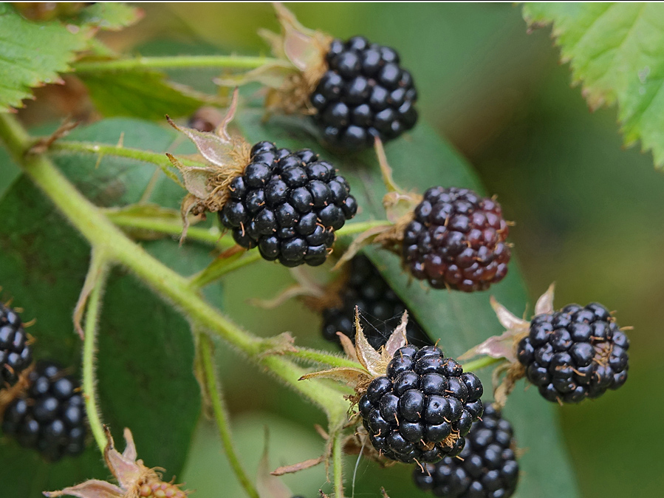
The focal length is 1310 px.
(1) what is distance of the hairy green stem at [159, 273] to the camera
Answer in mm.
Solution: The camera is 182 mm from the hairy green stem at [159, 273].
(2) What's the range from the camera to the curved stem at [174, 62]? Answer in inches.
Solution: About 7.7 in.
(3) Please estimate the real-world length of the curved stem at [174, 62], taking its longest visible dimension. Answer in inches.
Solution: It's 1.2 in long.
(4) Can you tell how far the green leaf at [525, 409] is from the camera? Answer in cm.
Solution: 20.8 cm or so.
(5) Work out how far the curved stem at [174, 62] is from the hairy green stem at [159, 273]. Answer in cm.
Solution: That's roughly 3.5 cm.
